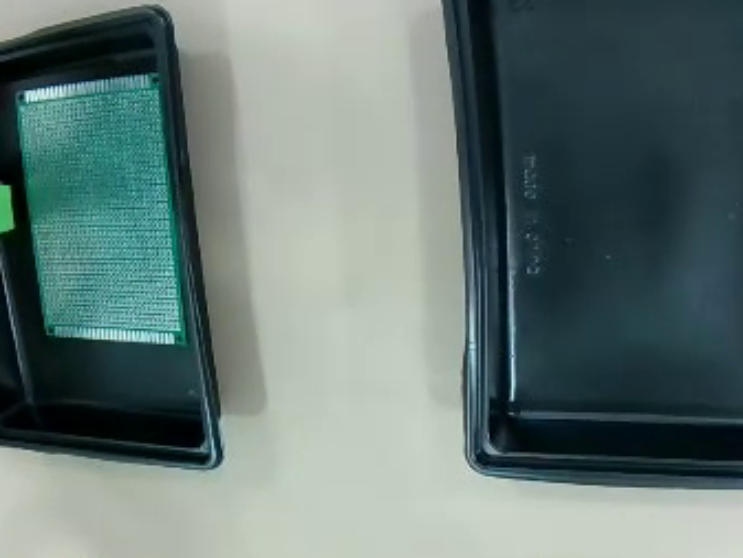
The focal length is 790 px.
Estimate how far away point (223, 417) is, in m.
0.357
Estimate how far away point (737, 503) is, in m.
0.281
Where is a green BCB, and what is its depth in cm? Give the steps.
Pixel: (102, 212)
Opposite edges: (86, 83), (118, 341)
Size in pixels = √((118 − 86)² + (341 − 83)²) = 260 px
Physical size ≈ 11.9 cm
Distance from the camera = focal length × physical size / size in pixels = 790 × 11.9 / 260 = 36.2 cm
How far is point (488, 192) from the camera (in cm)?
25.9
